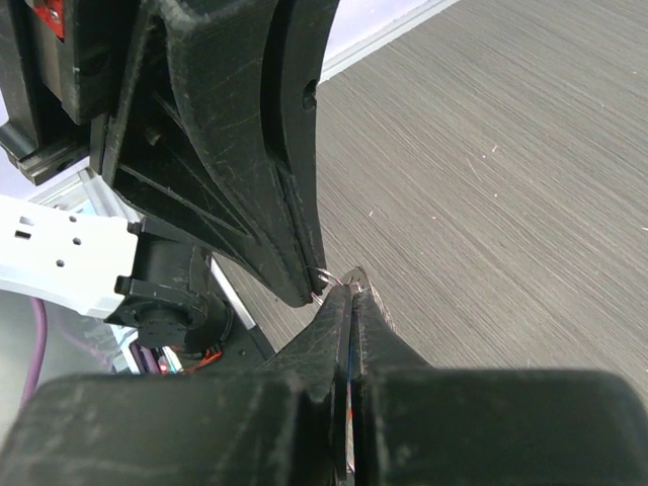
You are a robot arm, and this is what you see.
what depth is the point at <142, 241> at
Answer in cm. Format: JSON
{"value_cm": 33.6}
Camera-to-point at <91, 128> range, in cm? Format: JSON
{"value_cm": 13.7}
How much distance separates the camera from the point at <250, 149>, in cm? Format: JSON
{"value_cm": 11.3}
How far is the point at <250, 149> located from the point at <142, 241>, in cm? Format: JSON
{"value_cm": 25.2}
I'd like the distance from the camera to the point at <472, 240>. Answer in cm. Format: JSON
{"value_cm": 44.7}
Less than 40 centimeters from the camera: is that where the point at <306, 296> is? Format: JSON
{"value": true}
